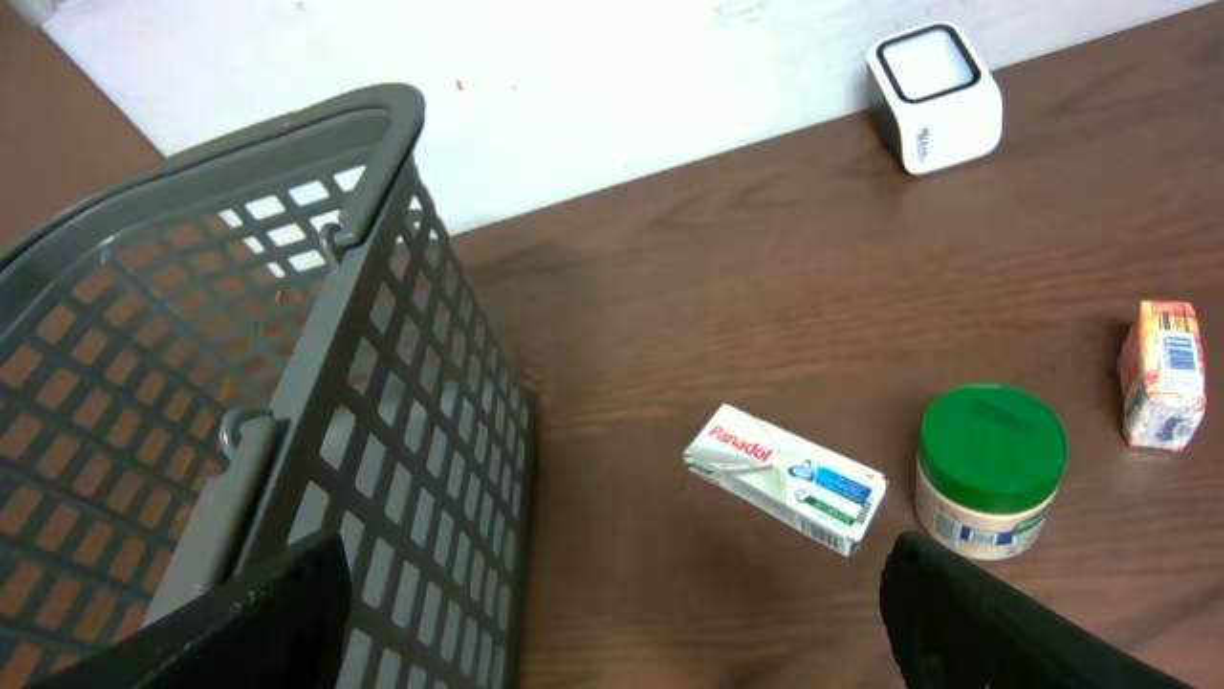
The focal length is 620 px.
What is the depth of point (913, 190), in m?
0.567
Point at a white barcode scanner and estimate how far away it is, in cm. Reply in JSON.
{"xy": [934, 94], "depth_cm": 54.8}
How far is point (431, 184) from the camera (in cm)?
72.1
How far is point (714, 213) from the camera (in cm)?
63.6
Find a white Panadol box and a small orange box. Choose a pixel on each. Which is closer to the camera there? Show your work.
White Panadol box: pixel (785, 477), depth ≈ 39.1 cm
Small orange box: pixel (1163, 374), depth ≈ 33.8 cm
Compare the depths: 33.8 < 39.1
Closer to the camera: small orange box
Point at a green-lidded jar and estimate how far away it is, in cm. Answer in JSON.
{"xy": [987, 469], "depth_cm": 30.2}
